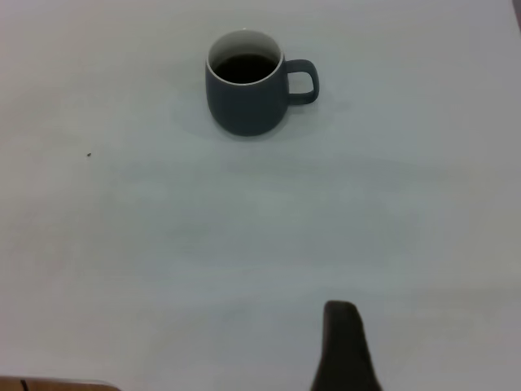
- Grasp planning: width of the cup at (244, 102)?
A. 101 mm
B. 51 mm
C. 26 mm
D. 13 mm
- A. 101 mm
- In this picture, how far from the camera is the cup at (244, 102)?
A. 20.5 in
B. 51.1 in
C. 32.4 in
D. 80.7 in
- A. 20.5 in
